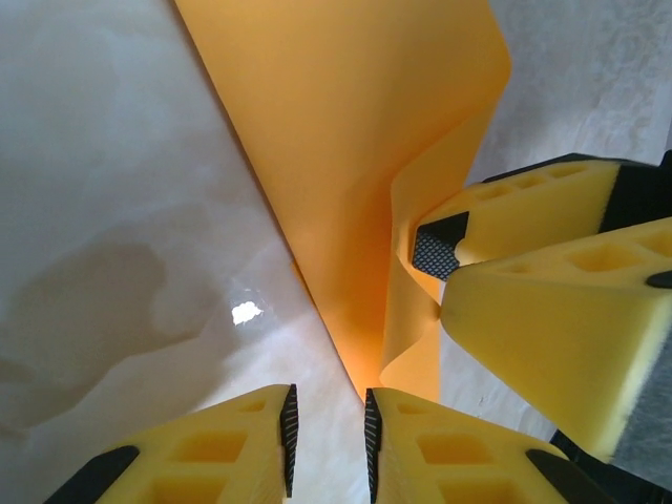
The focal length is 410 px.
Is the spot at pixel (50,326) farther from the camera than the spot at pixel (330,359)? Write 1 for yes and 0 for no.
0
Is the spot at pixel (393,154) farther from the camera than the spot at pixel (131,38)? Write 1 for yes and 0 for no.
1
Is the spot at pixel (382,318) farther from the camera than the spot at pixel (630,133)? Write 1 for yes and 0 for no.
0
